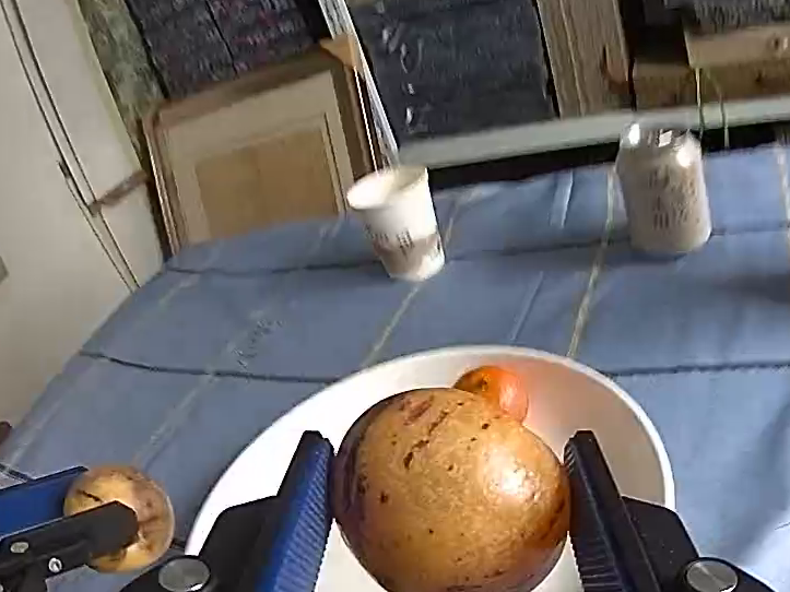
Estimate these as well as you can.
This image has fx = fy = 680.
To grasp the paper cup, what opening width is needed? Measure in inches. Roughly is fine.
~2 in
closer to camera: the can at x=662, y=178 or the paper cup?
the can
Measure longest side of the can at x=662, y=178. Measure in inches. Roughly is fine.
~4 in
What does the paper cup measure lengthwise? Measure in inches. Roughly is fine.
~4 in
